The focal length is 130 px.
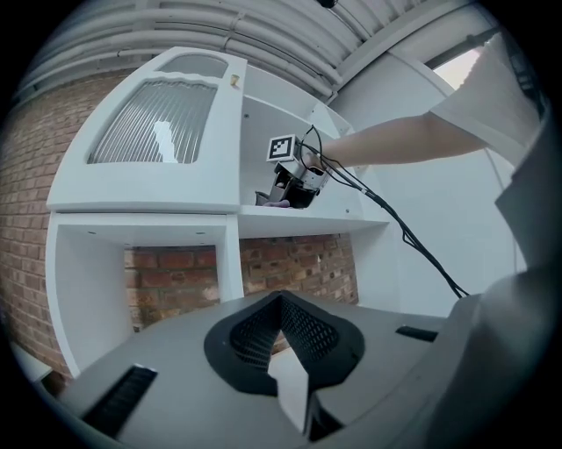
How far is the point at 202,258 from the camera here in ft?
1.312

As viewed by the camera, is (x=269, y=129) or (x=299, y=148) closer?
(x=299, y=148)

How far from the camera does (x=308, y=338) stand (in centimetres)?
6.7

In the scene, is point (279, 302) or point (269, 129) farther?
point (269, 129)

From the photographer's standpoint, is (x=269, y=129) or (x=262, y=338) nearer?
(x=262, y=338)

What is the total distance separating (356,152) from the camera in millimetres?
215

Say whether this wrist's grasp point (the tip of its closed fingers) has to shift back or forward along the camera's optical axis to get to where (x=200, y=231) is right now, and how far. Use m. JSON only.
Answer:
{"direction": "forward", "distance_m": 0.067}

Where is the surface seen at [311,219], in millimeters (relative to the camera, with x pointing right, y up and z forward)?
(64, 11, 278)

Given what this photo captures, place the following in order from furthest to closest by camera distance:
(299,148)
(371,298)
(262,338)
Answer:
(371,298), (299,148), (262,338)

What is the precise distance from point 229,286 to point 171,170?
0.165 metres

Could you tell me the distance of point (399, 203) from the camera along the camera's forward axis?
2.254ft

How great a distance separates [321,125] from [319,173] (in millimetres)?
455

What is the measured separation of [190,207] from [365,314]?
0.194 meters

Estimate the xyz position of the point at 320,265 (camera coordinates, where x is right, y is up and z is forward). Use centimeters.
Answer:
(21.3, -21.8, 67.5)

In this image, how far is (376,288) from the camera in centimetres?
58.9

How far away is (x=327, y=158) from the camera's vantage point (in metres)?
0.263

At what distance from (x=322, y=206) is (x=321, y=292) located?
44.4cm

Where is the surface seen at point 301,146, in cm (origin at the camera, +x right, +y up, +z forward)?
(4.8, 18.3, 28.3)

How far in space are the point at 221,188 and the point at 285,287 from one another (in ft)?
1.643

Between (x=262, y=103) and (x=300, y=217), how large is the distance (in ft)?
1.074

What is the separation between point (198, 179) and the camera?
14.7 cm

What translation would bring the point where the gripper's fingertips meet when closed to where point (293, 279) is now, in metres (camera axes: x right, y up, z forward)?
(0.049, -0.192, 0.457)

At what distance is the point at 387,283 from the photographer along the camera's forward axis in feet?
1.777

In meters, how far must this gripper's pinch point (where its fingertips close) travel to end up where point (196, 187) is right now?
0.154

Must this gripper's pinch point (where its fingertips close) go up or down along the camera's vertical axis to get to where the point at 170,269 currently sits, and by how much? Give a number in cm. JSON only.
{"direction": "down", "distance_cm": 9.0}

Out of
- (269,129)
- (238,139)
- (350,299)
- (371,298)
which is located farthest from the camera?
(350,299)

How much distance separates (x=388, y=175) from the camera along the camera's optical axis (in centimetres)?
73.2
